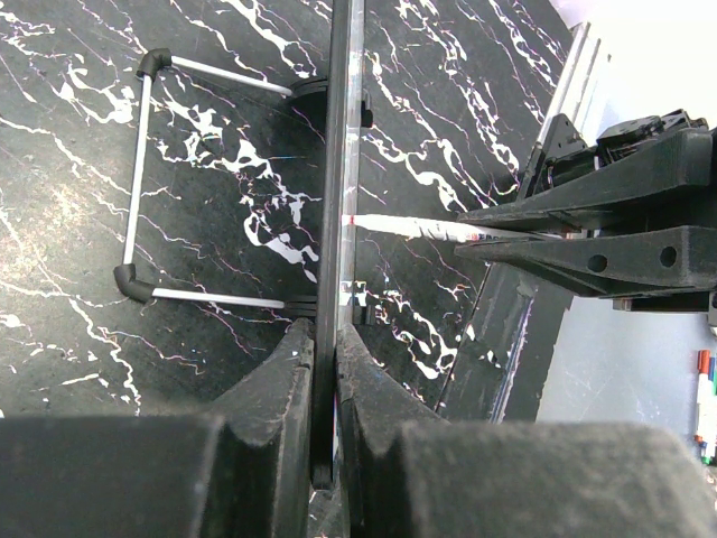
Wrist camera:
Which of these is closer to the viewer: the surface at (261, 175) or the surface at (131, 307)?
The surface at (131, 307)
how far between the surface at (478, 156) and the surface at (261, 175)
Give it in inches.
9.8 inches
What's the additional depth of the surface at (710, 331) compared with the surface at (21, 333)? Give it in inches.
22.0 inches
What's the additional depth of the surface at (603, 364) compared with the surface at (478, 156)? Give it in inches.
3.2 inches
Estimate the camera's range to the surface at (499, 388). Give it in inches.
17.7 inches
